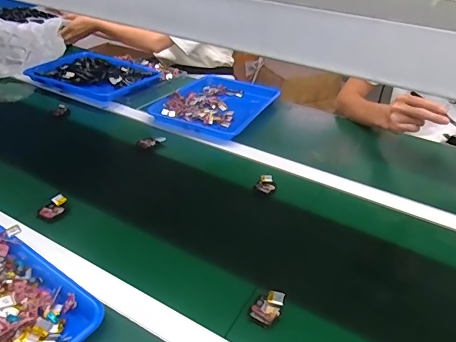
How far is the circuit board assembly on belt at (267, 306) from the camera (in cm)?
53.6
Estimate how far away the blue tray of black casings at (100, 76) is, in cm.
108.8
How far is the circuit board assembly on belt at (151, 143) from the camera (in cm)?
88.2
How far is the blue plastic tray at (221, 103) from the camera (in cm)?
105.6
